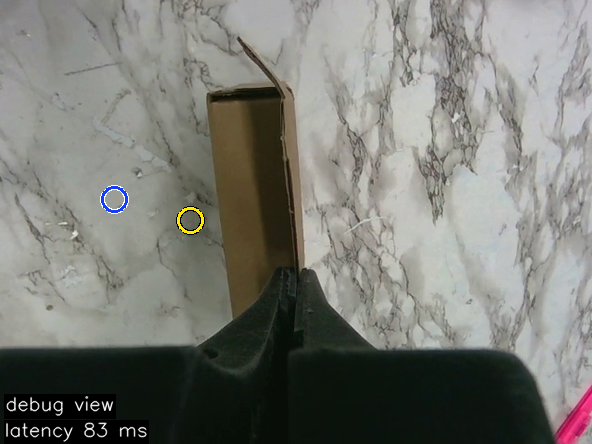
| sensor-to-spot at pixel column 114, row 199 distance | 26.7 centimeters |
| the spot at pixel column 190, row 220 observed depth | 28.6 centimeters |
